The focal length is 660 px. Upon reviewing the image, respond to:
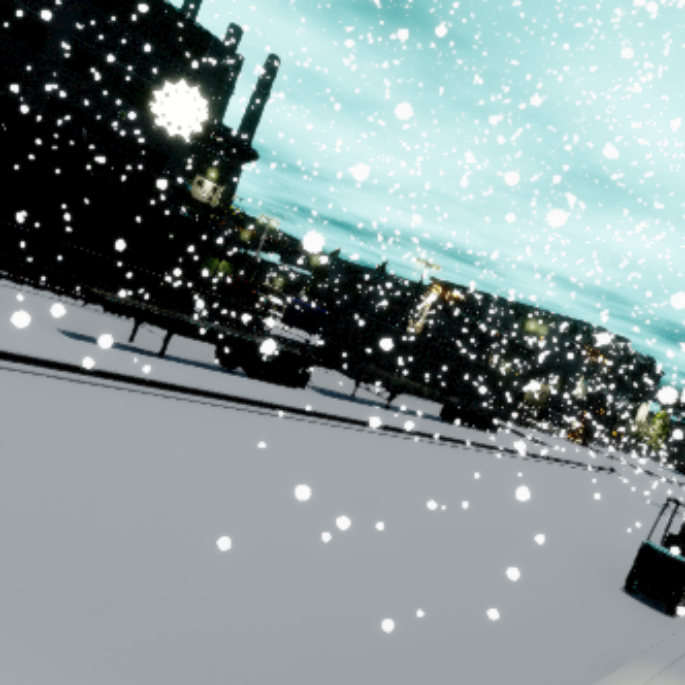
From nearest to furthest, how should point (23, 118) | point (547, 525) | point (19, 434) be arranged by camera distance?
1. point (19, 434)
2. point (547, 525)
3. point (23, 118)

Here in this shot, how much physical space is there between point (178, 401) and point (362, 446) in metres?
5.96

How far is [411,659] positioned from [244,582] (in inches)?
82.5

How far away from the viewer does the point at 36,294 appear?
2323 centimetres

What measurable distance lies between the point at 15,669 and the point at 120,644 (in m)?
0.97

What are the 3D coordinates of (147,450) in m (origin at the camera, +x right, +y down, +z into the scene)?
(-3.35, 1.85, 11.35)

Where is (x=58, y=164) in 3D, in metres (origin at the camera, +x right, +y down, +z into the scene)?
(-11.72, -7.38, 26.78)

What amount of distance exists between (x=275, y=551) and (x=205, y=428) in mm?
5782

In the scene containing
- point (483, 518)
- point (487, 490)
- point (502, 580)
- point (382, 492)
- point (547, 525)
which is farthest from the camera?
point (487, 490)

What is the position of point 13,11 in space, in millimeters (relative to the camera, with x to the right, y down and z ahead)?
(-14552, -14639, 28377)

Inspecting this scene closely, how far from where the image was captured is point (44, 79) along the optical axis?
98.3 ft

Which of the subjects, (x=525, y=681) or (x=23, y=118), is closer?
(x=525, y=681)

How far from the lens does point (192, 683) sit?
5649mm

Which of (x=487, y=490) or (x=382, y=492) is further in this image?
(x=487, y=490)

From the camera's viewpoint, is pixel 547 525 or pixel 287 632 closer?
pixel 287 632

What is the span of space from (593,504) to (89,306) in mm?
21142

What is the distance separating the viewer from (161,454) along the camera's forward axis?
1142 cm

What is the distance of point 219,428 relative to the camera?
1499 cm

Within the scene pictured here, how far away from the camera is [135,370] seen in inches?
642

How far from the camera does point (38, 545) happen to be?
22.5ft

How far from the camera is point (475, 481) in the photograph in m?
21.1

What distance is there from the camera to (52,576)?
641cm

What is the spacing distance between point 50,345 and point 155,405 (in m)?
3.02
